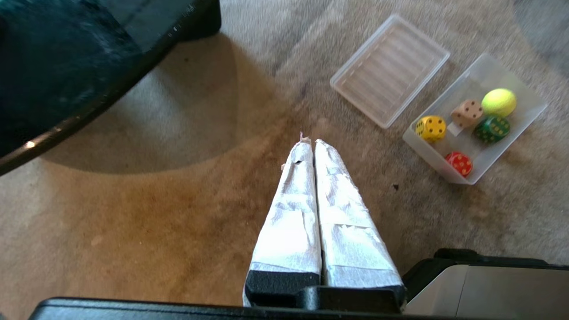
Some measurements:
| the box width, estimated | 0.190 m |
| approx. length of the box | 0.278 m |
| depth to the box | 0.654 m |
